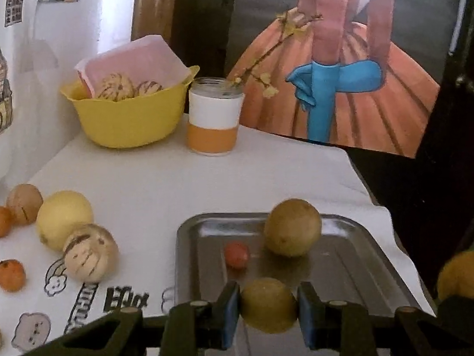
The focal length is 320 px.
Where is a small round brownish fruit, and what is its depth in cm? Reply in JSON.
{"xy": [266, 303], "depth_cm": 13.8}
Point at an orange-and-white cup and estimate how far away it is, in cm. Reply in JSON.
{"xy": [216, 100], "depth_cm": 42.6}
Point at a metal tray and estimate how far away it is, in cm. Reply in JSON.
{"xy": [345, 266], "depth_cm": 31.4}
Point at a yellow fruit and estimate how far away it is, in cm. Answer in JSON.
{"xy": [65, 211], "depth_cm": 24.2}
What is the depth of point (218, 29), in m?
0.681
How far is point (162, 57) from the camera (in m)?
0.447
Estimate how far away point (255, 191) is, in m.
0.412
